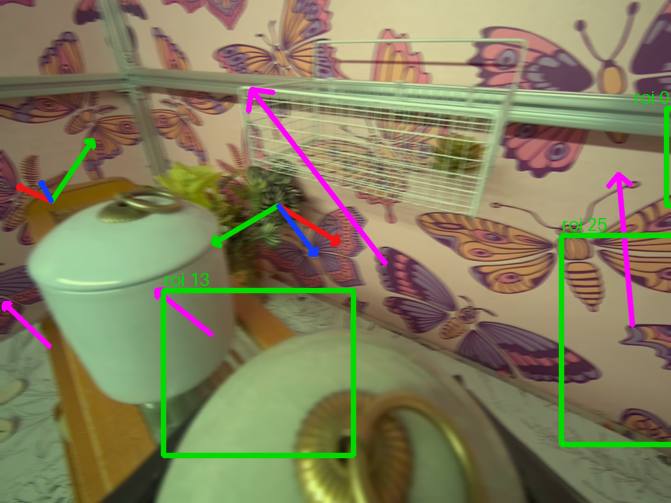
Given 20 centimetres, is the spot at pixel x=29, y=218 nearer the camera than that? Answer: nope
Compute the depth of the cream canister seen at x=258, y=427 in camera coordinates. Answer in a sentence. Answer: The cream canister seen at x=258, y=427 sits 6.1 centimetres from the camera.
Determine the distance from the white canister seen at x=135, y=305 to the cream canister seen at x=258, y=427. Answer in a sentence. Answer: The straight-line distance between the white canister seen at x=135, y=305 and the cream canister seen at x=258, y=427 is 8.7 centimetres.
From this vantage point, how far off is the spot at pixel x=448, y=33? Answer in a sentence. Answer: The image puts the spot at pixel x=448, y=33 at a depth of 34.9 centimetres.
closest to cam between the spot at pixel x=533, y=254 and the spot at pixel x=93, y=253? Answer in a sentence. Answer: Of the spot at pixel x=533, y=254 and the spot at pixel x=93, y=253, the lower depth value goes to the spot at pixel x=93, y=253.
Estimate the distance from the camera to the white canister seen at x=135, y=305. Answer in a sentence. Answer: The range from the camera to the white canister seen at x=135, y=305 is 11.6 centimetres.
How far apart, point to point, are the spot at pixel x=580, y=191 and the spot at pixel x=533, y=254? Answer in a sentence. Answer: The segment joining the spot at pixel x=580, y=191 and the spot at pixel x=533, y=254 has a length of 9.8 centimetres.
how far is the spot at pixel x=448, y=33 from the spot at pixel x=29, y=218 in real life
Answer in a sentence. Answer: Between the spot at pixel x=29, y=218 and the spot at pixel x=448, y=33, the distance is 52.3 centimetres.
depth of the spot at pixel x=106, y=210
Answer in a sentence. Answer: The camera depth at the spot at pixel x=106, y=210 is 12.6 centimetres.
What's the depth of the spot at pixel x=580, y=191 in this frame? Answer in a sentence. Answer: From the lens, the spot at pixel x=580, y=191 is about 35.3 centimetres away.
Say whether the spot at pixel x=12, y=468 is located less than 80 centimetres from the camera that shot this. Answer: yep
